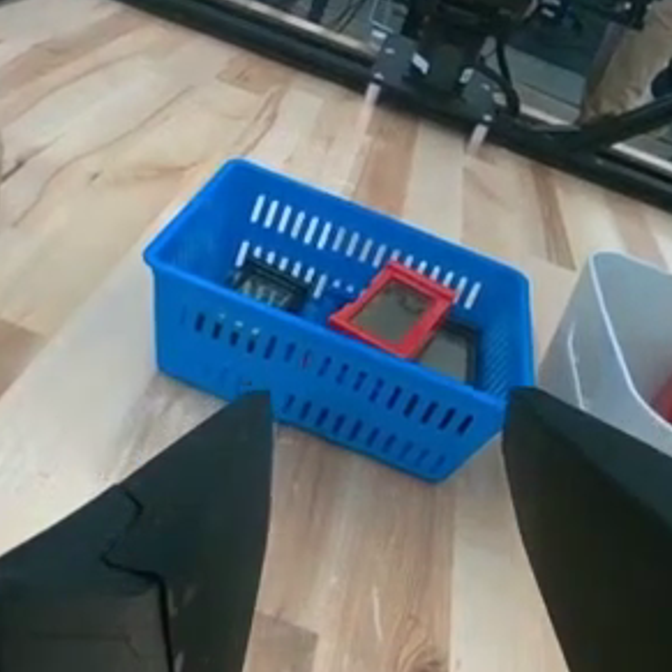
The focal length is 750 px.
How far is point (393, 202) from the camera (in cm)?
53.2
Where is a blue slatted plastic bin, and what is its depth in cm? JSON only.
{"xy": [363, 398], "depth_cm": 28.2}
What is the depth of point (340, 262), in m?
0.371
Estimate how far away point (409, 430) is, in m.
0.287
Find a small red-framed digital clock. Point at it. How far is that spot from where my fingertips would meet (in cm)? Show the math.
Where the fingertips would meet: at (400, 423), depth ≈ 11.0 cm
Small red-framed digital clock: at (396, 315), depth ≈ 31.8 cm
Ahead = object depth − fingertip depth = 31.8 − 11.0 = 20.8 cm
Right of the fingertips ≈ 1.7 cm
Down from the fingertips ≈ -0.9 cm
Total distance = √(ahead² + right² + down²) = √(20.8² + 1.7² + (-0.9)²) = 20.9 cm
